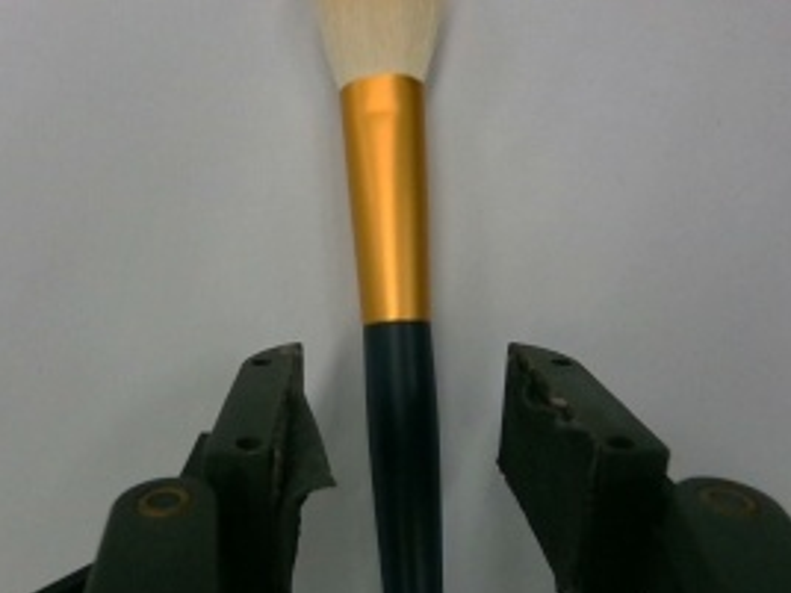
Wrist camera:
Set the gripper width for the gold ferrule: how wide is it? Tell me briefly. Answer: Around 0.014 meters across.
